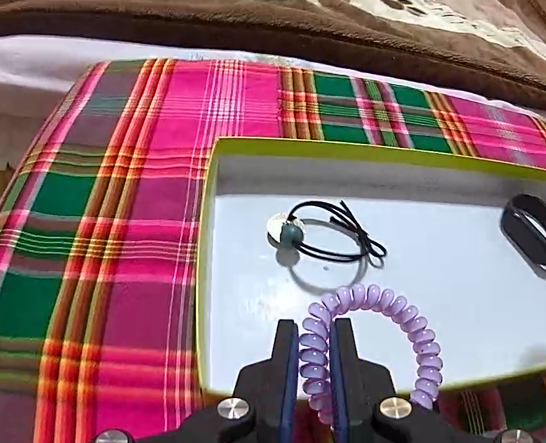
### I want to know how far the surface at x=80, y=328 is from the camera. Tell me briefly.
I'd say 17.5 cm.

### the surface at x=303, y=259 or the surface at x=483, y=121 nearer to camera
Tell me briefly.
The surface at x=303, y=259 is in front.

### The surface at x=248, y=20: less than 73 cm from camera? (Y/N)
Y.

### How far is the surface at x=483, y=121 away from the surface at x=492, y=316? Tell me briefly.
Just about 22.5 cm.

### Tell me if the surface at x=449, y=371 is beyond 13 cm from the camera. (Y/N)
Y.

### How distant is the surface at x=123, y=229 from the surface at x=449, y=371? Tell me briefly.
19.5 cm

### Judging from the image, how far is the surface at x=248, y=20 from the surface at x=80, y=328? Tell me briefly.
Looks like 40.7 cm.

